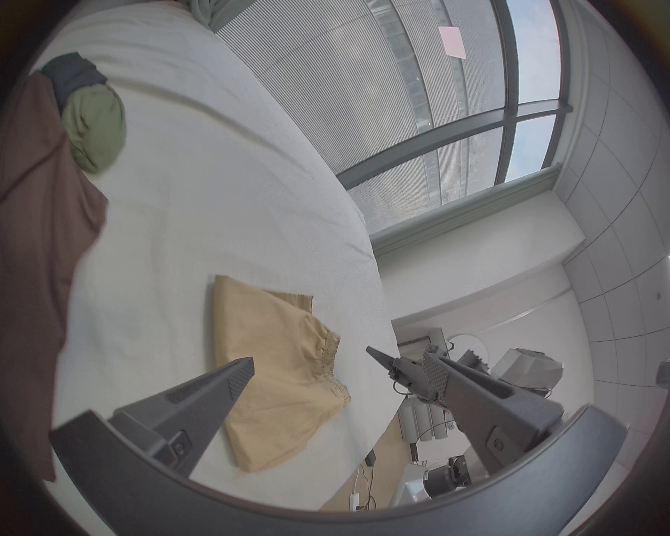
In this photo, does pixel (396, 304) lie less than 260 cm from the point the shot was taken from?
yes
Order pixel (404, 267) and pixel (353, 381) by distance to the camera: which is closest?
pixel (353, 381)
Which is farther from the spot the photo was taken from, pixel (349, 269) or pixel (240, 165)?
pixel (349, 269)
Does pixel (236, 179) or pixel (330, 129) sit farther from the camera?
pixel (330, 129)
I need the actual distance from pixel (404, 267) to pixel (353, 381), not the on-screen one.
175.3 cm
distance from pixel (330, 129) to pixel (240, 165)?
101.7 cm
